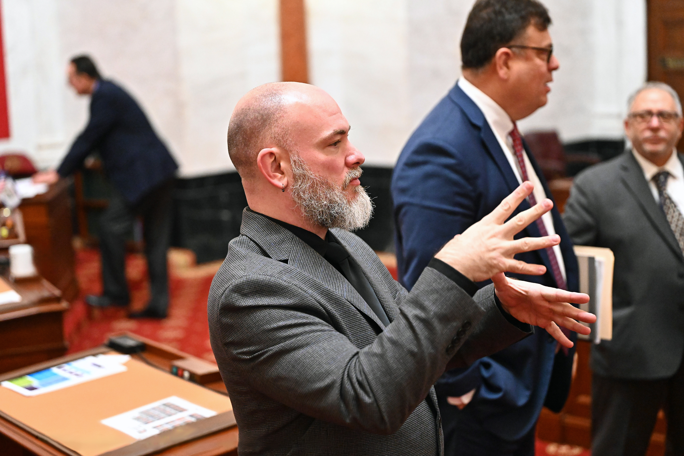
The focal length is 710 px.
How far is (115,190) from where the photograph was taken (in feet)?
17.9

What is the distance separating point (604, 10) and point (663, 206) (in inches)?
249

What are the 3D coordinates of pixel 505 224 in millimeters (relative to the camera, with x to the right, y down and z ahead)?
(285, -7, 1243)

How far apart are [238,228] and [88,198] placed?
1983 mm

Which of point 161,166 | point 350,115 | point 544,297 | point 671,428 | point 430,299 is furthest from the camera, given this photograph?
point 350,115

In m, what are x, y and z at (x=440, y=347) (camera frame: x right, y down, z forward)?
(0.17, 0.20, 1.23)

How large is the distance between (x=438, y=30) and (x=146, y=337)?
150 inches

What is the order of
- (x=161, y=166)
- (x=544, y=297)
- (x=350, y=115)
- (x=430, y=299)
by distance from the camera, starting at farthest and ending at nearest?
(x=350, y=115)
(x=161, y=166)
(x=544, y=297)
(x=430, y=299)

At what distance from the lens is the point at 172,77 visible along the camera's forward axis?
708 centimetres

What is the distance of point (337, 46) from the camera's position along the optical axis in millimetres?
6953

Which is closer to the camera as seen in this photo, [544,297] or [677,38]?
[544,297]

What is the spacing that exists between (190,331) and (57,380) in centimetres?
310

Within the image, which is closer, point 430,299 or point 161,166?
point 430,299

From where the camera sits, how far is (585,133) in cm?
857

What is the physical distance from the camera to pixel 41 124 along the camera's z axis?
318 inches

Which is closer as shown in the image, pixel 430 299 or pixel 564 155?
pixel 430 299

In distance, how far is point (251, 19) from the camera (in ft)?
23.5

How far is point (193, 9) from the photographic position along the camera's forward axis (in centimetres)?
693

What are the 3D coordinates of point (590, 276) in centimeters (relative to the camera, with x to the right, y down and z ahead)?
(83, 16, 238)

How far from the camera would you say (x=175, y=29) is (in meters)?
6.94

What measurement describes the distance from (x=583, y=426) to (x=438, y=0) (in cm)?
444

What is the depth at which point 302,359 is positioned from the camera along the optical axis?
123cm

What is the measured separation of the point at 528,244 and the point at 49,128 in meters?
7.81
